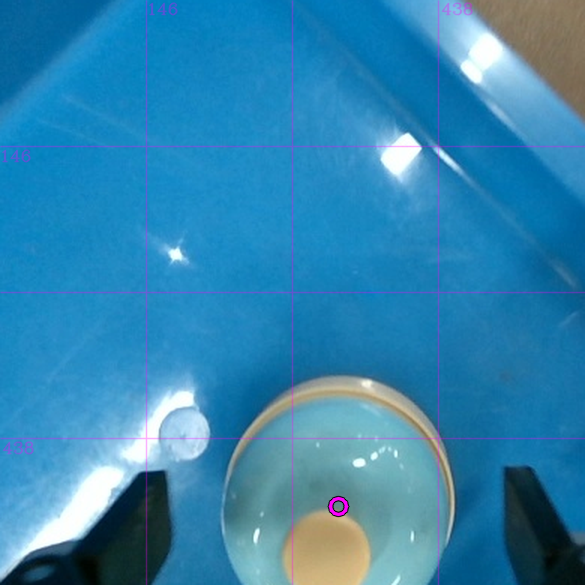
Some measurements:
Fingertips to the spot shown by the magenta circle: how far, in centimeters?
Around 2.8 centimeters.
